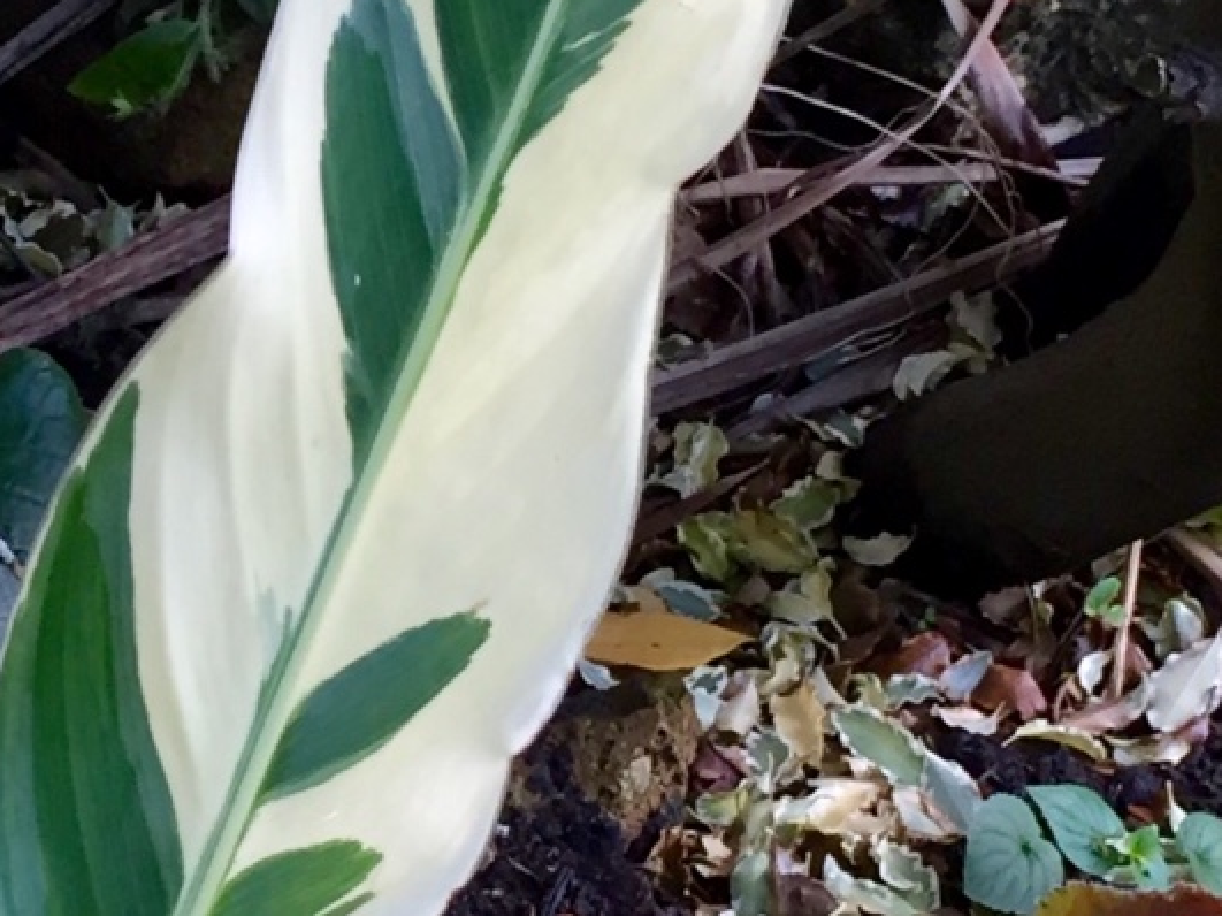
The real-world width of the brown dead leaf near x=659, y=640 is close to 0.021m.
The image puts the brown dead leaf near x=659, y=640 at a depth of 0.938m.
